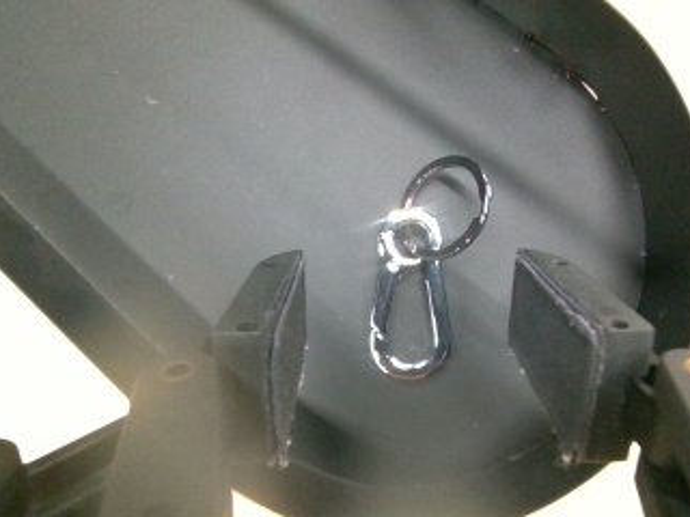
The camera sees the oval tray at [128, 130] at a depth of 156 millimetres.
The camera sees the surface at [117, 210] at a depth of 153 millimetres.
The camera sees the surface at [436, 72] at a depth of 146 millimetres.
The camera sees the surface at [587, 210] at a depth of 137 millimetres.
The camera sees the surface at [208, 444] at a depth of 57 millimetres.
